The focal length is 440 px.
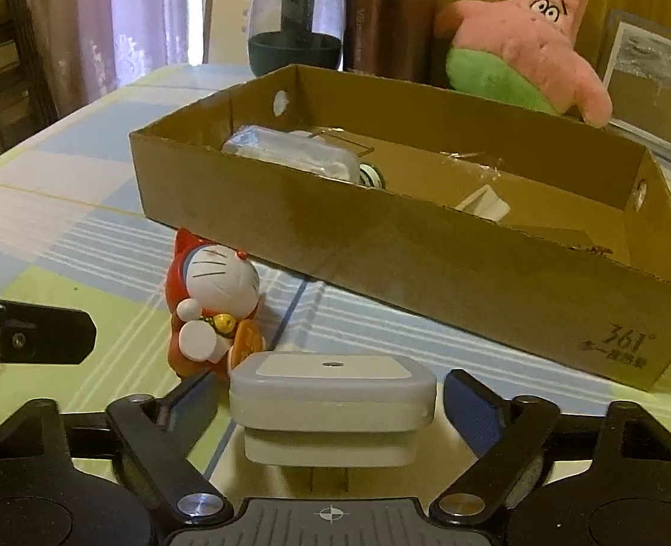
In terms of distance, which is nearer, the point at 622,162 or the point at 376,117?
the point at 622,162

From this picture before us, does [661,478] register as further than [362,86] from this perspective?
No

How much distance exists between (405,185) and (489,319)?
161 millimetres

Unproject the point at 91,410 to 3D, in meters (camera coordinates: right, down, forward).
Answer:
(-0.108, 0.061, 0.170)

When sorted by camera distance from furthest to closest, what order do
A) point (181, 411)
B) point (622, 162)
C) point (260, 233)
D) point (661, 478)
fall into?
1. point (622, 162)
2. point (260, 233)
3. point (181, 411)
4. point (661, 478)

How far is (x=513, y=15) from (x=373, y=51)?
17.0 centimetres

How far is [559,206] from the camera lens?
32.6cm

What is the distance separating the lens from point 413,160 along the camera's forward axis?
1.223 feet

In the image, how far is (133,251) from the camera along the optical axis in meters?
0.260

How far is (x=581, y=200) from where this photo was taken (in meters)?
0.338

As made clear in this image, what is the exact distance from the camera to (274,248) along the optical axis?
246mm

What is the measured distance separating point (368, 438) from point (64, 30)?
6.959ft

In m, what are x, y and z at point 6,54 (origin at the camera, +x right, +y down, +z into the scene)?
(-1.540, -1.019, 1.477)

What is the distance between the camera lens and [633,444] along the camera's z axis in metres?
0.071

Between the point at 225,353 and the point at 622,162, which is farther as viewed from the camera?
the point at 622,162

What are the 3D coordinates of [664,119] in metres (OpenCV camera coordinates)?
(0.411, -0.190, 0.421)

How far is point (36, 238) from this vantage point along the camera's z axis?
263mm

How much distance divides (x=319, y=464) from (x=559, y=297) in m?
0.131

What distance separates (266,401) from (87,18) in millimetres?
1970

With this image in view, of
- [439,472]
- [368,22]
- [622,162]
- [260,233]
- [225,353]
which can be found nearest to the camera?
[439,472]

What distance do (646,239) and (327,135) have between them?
0.958 feet

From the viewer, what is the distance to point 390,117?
15.26 inches

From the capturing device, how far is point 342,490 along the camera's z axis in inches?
5.94
